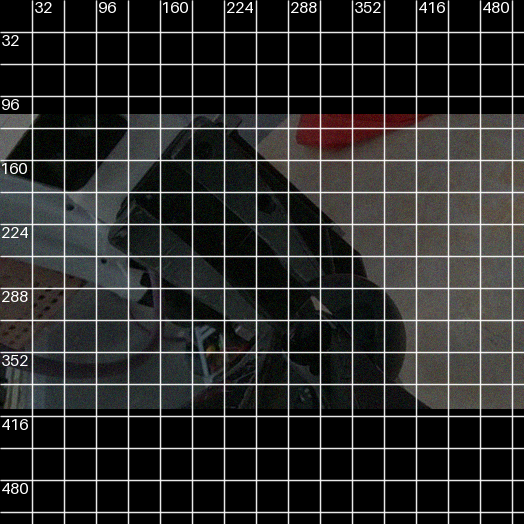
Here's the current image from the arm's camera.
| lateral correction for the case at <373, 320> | right |
